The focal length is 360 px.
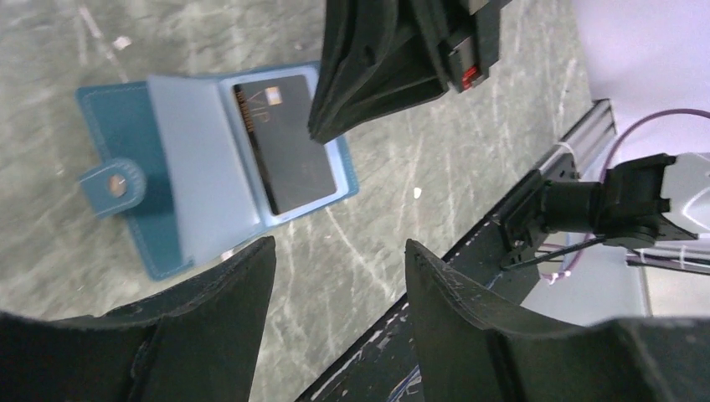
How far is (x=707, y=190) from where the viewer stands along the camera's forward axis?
1.015ft

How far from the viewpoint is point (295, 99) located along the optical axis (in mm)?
245

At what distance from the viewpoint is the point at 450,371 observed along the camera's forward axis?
7.9 cm

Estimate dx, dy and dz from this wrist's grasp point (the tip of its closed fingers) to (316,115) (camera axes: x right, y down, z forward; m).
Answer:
(-0.014, -0.065, 0.050)

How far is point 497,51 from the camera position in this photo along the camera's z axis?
0.163m

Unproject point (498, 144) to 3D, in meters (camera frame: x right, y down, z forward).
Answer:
(0.166, -0.067, 0.413)

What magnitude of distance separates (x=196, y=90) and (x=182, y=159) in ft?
0.134

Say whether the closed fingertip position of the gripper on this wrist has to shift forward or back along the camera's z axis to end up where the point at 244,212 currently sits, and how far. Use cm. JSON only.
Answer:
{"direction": "forward", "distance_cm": 7.8}

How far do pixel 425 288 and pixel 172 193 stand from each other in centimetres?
14.9

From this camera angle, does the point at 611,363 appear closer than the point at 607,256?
Yes

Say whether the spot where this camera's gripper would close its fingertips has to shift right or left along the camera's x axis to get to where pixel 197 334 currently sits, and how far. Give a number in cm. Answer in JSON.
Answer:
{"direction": "left", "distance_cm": 2.7}

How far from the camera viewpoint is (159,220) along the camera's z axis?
194 millimetres

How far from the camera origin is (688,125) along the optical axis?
553 millimetres

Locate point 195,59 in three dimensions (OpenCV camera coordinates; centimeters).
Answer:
(-9.6, -8.8, 21.8)

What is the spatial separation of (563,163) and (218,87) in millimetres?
464

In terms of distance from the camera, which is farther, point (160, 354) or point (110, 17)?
point (110, 17)

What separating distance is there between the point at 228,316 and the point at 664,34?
69.7 centimetres

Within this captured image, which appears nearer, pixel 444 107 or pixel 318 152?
pixel 318 152

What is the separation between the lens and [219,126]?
21.8 cm

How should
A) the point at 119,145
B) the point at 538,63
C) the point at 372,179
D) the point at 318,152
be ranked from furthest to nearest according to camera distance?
the point at 538,63
the point at 372,179
the point at 318,152
the point at 119,145

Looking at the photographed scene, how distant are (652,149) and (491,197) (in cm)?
40.9

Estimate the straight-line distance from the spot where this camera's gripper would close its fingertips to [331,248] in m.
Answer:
0.132

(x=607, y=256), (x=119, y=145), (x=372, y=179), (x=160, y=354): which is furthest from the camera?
(x=607, y=256)

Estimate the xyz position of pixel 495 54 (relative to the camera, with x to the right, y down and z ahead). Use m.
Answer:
(0.064, -0.068, 0.164)

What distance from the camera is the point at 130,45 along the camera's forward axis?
0.648 feet

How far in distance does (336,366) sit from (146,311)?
0.778 ft

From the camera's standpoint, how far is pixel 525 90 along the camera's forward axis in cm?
44.9
